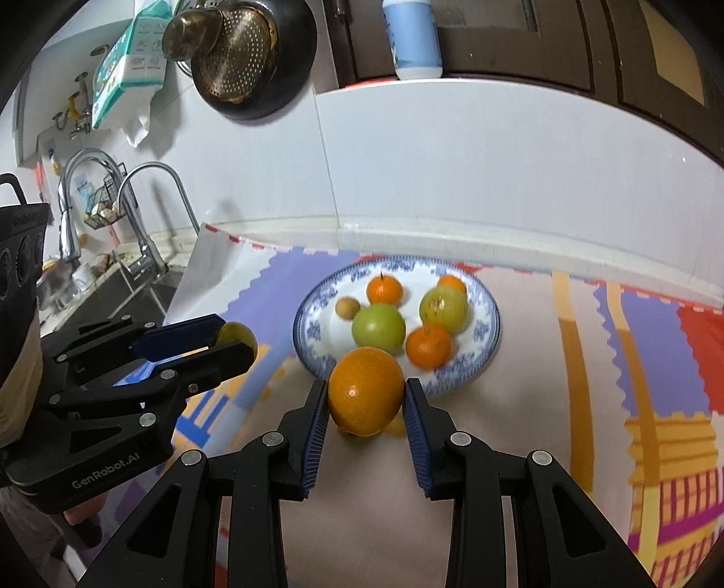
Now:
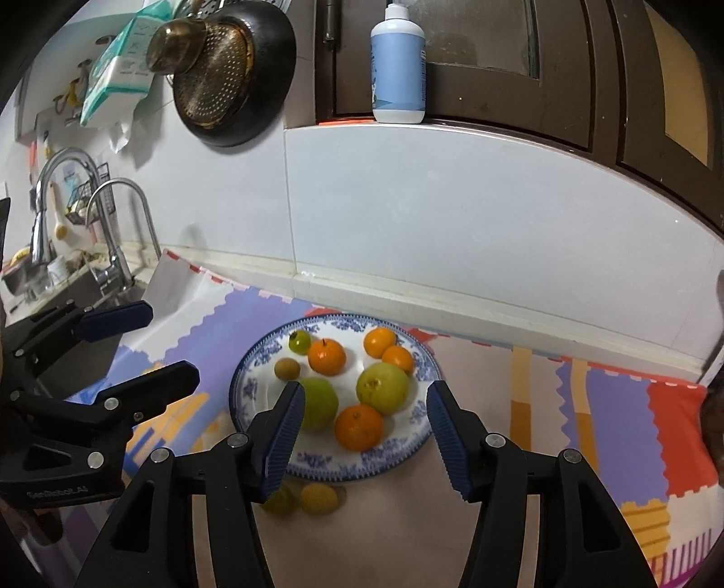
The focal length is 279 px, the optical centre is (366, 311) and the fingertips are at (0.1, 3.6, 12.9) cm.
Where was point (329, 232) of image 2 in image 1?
[368, 183]
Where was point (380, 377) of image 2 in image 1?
[443, 295]
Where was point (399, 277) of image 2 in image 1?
[438, 217]
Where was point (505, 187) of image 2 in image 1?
[523, 128]
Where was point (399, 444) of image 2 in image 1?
[468, 359]
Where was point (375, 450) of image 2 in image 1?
[447, 366]
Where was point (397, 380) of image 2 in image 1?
[458, 298]
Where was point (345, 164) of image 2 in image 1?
[377, 120]
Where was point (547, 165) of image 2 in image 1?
[557, 108]
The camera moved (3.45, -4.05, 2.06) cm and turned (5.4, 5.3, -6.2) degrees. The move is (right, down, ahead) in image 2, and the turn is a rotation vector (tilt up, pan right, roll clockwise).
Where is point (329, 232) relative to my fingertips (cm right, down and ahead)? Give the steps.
Same point in image 1: (368, 183)
Lens distortion: too large to triangulate
Estimated depth ≈ 34.4 cm
Right of the camera ≈ -4.7 cm
Down from the camera ≈ -10.0 cm
From the fingertips = (right, down, depth) - fingertips = (-4.7, -10.0, 34.4) - (0.1, 3.6, 12.9) = (-4.8, -13.6, 21.5) cm
Between the fingers? no
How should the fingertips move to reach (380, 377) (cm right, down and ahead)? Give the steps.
Same point in image 1: (443, 295)
Lens distortion: small
With the camera's turn undone = (443, 295) rotated by (-5.4, -5.3, 6.2) degrees = (416, 328)
Parallax in y = 328 - 377 = -49 px
Pixels from centre = 328 - 311 = 17 px
Depth = (focal length · move down - pixels from centre · move ahead) / parallax = (279 · (-4.05) - 17 · 2.06) / (-49) = (-1129.95 - 35.02) / (-49) = -1164.97 / (-49) = 23.8 cm
Right of the camera ≈ 1.2 cm
Down from the camera ≈ 5.8 cm
From the fingertips = (right, down, depth) - fingertips = (1.2, 5.8, 23.8) - (0.1, 3.6, 12.9) = (1.1, 2.2, 10.9) cm
Between the fingers? no
